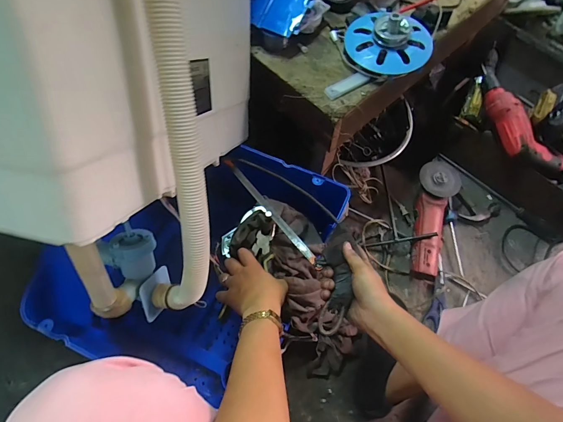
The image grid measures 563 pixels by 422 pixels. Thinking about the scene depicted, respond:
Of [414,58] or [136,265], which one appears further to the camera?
[414,58]

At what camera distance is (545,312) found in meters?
0.421

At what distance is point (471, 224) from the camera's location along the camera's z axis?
811mm

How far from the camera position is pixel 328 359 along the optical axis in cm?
64.6

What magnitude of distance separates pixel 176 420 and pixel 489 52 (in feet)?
3.327

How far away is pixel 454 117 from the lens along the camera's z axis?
81.9 centimetres

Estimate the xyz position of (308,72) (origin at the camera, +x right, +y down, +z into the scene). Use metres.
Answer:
(0.048, -0.246, 0.583)

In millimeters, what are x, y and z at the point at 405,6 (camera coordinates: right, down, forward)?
(252, -417, 663)

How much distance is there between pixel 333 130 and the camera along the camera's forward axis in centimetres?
56.9

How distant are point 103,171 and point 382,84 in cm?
47.2

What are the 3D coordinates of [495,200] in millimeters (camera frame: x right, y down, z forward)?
(558, -26, 835)

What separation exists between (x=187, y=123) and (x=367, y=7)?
0.505 m

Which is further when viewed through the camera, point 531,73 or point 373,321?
point 531,73

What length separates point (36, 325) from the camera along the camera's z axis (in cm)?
48.6

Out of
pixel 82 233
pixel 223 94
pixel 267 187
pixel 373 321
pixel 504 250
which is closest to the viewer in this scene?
pixel 82 233

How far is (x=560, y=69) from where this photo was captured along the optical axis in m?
0.808

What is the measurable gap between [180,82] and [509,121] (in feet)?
2.432

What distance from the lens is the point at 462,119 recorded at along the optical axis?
81.6 cm

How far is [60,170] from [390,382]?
1.904 ft

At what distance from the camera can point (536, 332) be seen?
421mm

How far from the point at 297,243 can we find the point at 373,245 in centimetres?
34.9

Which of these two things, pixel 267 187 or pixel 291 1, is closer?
pixel 291 1

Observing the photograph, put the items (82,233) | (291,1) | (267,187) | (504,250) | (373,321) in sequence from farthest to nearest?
1. (504,250)
2. (267,187)
3. (291,1)
4. (373,321)
5. (82,233)
